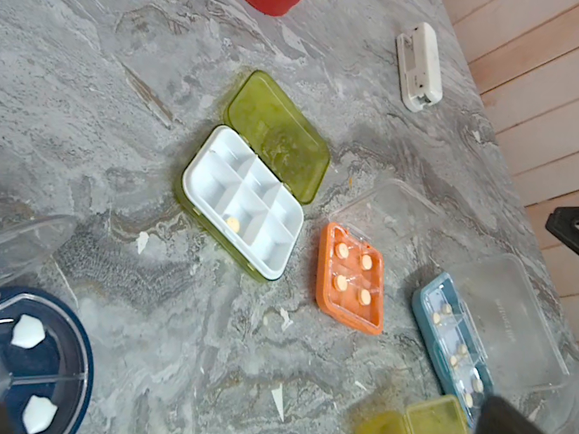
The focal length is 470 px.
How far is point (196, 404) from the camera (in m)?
0.266
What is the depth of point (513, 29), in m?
0.759
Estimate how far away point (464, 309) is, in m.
0.450
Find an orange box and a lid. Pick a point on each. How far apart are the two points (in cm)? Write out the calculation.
Orange box: pixel (340, 303), depth ≈ 35.4 cm
Lid: pixel (265, 115), depth ≈ 38.2 cm
Difference in the image plane ≈ 14.4 cm
Depth difference = 38.2 - 35.4 = 2.8 cm
Distance = √(difference in the image plane² + depth difference²) = √(14.4² + 2.8²) = 14.7 cm
